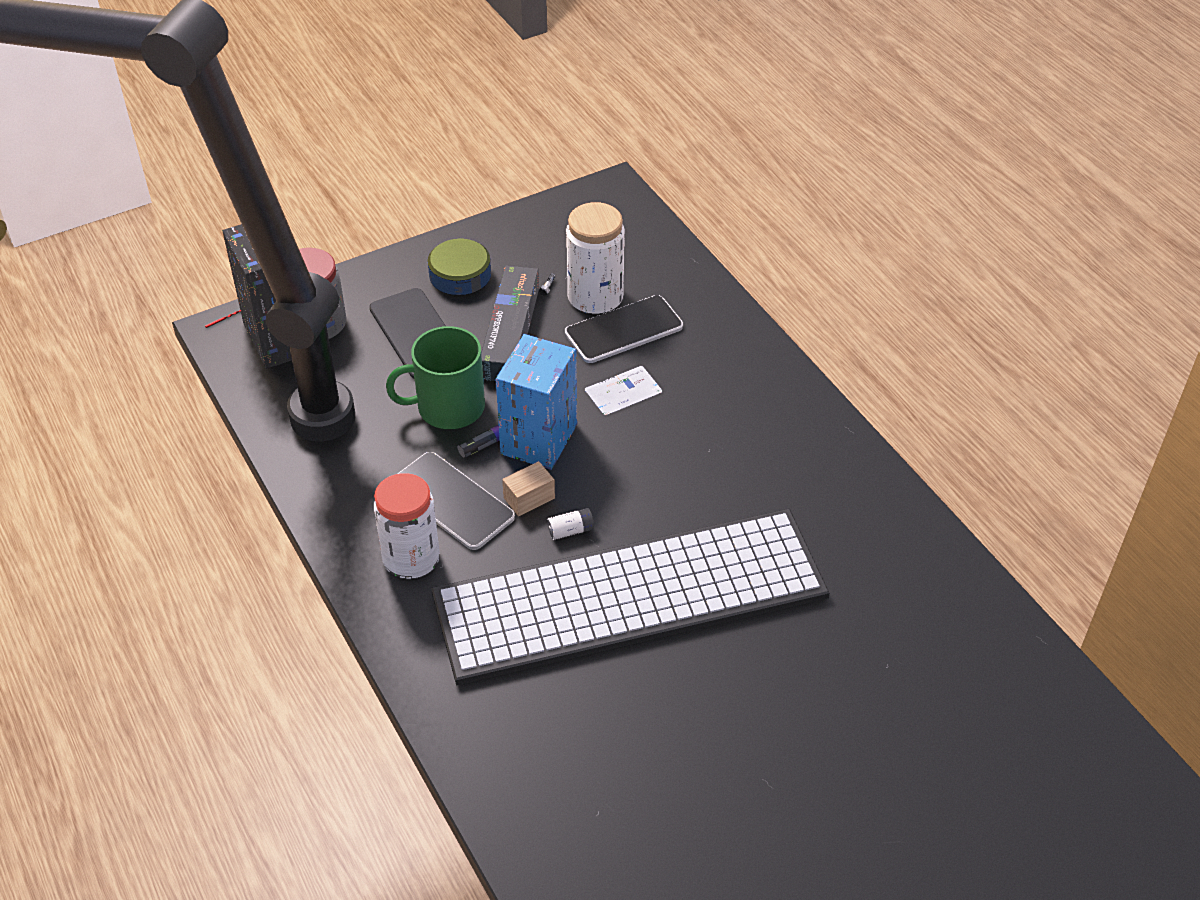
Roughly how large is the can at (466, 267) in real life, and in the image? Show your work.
Real size: about 8.3 cm
Endpoints: (428, 267), (490, 267)
Size in pixels = 490 - 428 = 62 px
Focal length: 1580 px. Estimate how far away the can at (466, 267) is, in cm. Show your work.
Distance = focal length * real size / size in pixels = 1580 * 8.3 / 62 = 211.5 cm
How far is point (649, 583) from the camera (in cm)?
179.4
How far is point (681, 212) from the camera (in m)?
3.672
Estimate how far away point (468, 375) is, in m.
1.917
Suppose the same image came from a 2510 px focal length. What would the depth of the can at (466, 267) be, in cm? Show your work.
Distance = focal length * real size / size in pixels = 2510 * 8.3 / 62 = 336.0 cm
